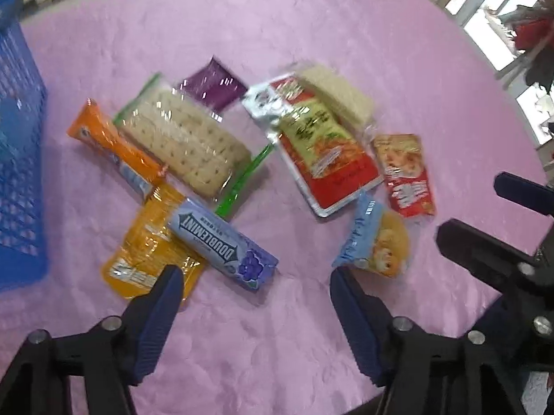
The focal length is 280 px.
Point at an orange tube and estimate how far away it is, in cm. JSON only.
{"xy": [116, 148], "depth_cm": 17.8}
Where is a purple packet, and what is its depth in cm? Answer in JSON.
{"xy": [212, 85], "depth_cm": 22.6}
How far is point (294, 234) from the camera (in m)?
0.198
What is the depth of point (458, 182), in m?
0.239
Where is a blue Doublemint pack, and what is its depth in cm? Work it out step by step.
Pixel: (223, 244)
Endpoints: (174, 210), (269, 280)
Size in pixels = √((269 − 174)² + (280 − 210)²) = 118 px
True size ≈ 7.9 cm
Distance = focal length × true size ÷ size in pixels = 280 × 7.9 ÷ 118 = 18.7 cm
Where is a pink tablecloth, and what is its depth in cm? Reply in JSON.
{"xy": [340, 31], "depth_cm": 28.6}
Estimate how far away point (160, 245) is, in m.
0.178
